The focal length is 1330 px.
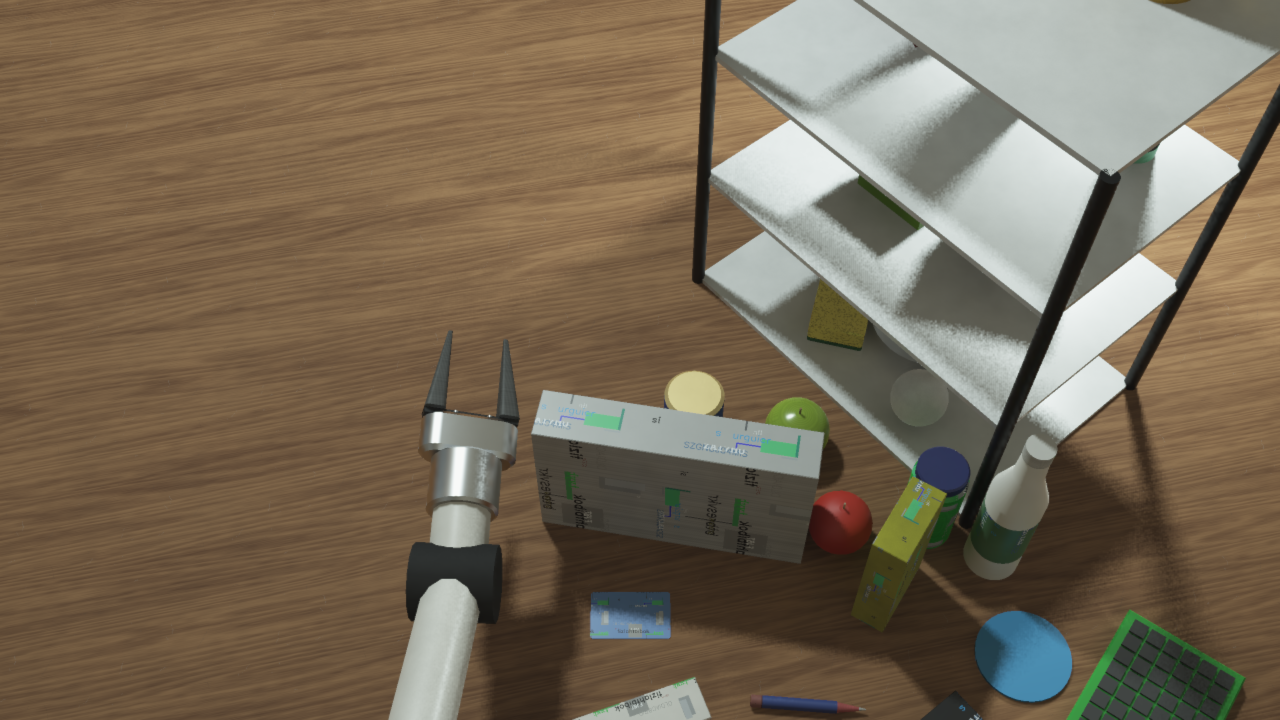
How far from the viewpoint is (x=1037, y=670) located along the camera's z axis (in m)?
1.40

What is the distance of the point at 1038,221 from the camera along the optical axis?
1.26m

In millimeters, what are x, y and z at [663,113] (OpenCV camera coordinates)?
(33, -347, 1874)

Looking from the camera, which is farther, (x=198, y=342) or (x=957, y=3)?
(x=198, y=342)

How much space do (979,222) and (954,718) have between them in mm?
498

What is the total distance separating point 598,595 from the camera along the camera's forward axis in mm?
1449

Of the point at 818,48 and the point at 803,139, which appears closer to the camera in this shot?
the point at 818,48

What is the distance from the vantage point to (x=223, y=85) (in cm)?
190.8

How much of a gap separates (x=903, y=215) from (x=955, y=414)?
25.1cm

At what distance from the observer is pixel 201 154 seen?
183.0 cm

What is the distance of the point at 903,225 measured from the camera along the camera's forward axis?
1499mm

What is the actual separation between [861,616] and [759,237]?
1.768 feet

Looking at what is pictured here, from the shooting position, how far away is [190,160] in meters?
1.82

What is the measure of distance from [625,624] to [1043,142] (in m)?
0.66

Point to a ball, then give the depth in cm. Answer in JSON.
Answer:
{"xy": [919, 398], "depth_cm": 151.7}

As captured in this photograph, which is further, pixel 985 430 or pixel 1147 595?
pixel 985 430

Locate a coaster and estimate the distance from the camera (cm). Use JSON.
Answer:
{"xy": [1023, 656], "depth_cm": 140.5}

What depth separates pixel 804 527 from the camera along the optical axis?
140.3 centimetres

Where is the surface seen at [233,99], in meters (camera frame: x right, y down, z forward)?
(-0.577, -0.370, 1.891)
